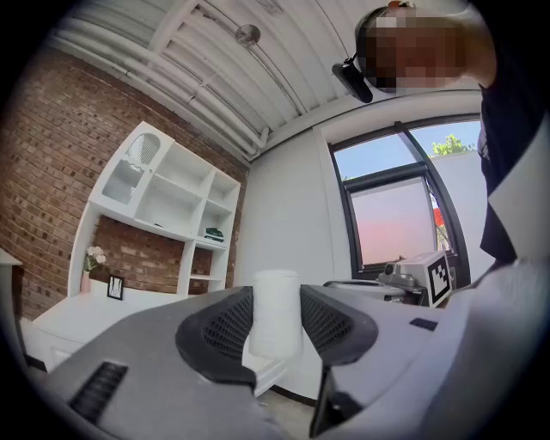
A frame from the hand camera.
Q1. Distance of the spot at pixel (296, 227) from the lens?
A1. That's 1.13m.

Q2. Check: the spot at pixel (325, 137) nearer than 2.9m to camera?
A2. yes

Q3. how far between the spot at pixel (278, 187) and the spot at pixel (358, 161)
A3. roughly 0.99m

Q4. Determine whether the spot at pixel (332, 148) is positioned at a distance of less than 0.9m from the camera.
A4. no

